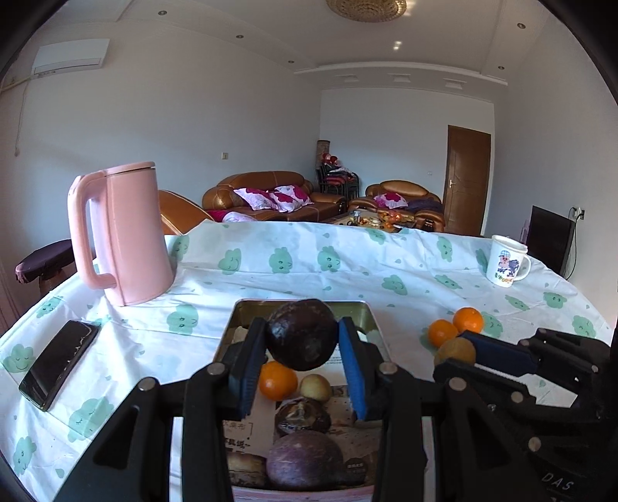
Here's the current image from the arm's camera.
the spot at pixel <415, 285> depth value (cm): 39
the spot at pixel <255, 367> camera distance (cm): 9
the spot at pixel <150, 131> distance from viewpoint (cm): 174
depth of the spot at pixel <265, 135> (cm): 319
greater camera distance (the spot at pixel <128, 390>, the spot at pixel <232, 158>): spot at pixel <232, 158>
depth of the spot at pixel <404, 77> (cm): 281
